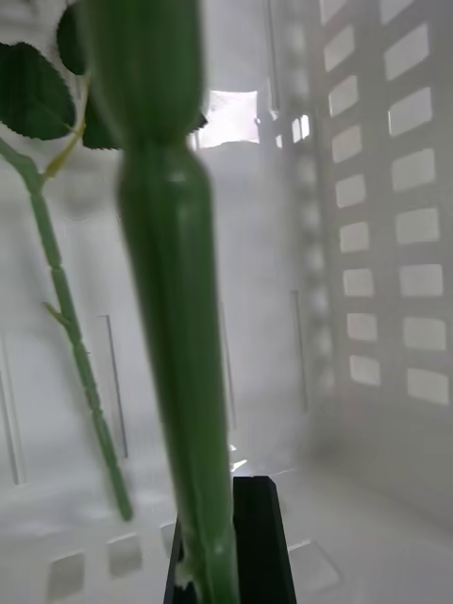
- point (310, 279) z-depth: 8.8 inches.
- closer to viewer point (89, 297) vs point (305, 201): Point (89, 297).
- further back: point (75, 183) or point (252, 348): Point (252, 348).
